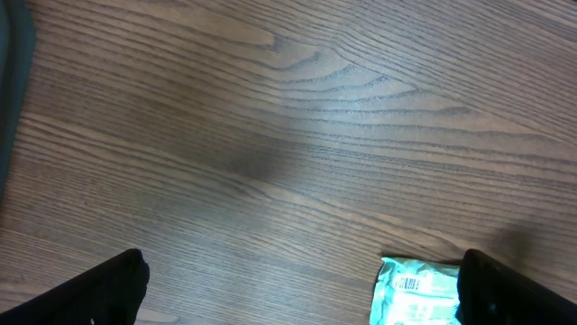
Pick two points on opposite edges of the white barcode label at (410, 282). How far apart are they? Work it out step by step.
Actual size ≈ 2.8 cm
Edge pixels: (393, 282), (420, 283)
Size in pixels = √((420 − 393)² + (283 − 282)²) = 27 px
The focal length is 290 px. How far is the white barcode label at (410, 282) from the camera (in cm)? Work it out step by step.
Distance from the camera = focal length × actual size ÷ size in pixels = 290 × 2.8 ÷ 27 = 30.1 cm
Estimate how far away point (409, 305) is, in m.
0.30
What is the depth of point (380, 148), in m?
0.27
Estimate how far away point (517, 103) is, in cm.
26.7
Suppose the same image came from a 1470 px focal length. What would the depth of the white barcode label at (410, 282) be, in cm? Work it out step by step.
Distance from the camera = focal length × actual size ÷ size in pixels = 1470 × 2.8 ÷ 27 = 152.4 cm
